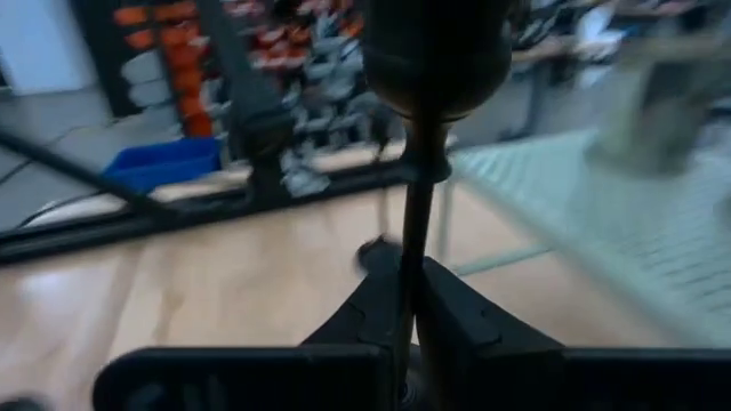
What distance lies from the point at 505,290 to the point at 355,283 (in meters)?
0.15

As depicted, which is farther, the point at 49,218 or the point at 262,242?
the point at 49,218

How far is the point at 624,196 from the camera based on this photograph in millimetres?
250

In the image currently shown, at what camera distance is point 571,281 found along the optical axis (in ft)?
1.23

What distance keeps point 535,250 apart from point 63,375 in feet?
1.54

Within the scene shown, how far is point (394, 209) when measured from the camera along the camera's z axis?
0.52 m

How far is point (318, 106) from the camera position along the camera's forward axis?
215.6 centimetres

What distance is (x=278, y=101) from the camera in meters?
0.49

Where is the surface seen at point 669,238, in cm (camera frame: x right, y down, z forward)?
(16.9, 1.6, 20.6)

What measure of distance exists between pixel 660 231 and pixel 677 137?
10.4 cm

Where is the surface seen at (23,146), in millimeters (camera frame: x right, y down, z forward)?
(-379, -69, 403)

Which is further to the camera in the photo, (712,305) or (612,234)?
(612,234)

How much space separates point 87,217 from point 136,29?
2093 mm

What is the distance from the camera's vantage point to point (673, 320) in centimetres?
15.8

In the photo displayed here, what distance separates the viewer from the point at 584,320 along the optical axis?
1.083 ft

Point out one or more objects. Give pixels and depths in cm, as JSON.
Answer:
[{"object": "cup", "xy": [434, 47], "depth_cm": 6.4}]

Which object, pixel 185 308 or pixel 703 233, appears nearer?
pixel 703 233

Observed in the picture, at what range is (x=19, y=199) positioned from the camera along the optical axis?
2310mm
